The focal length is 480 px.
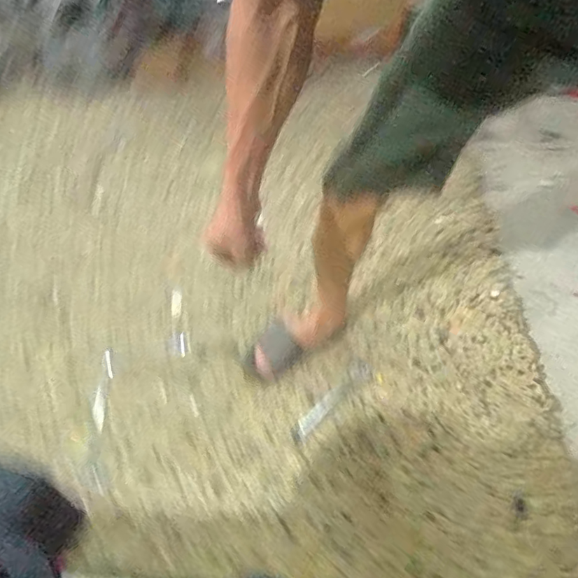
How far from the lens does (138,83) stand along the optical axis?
1845mm

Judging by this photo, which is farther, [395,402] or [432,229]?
[432,229]

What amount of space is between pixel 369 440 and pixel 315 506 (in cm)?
15.8

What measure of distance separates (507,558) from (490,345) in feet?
1.363

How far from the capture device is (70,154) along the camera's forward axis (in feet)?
4.912

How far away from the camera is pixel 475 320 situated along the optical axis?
3.503 ft

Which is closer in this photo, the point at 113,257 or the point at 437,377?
the point at 437,377

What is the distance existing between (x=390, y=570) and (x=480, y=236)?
2.740 ft

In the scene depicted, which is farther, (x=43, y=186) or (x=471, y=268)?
(x=43, y=186)

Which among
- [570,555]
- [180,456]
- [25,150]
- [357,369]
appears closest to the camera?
[570,555]

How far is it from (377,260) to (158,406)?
624 mm

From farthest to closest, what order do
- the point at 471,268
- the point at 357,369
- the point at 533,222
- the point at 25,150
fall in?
the point at 25,150 > the point at 533,222 > the point at 471,268 > the point at 357,369

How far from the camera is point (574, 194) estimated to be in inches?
52.98

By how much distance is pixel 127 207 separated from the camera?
1.420m

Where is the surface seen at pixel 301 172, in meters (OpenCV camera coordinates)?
(0.037, -0.354, 1.443)

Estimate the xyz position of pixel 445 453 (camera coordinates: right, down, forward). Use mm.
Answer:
(292, 306, 887)

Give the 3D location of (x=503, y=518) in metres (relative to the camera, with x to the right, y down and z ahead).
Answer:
(0.367, 0.393, 0.814)

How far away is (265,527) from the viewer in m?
0.812

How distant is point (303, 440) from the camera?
91.4 centimetres

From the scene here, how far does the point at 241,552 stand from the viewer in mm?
790

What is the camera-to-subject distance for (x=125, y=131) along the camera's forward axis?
5.351ft

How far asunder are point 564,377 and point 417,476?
44.8cm

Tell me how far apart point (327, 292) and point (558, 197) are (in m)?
0.847
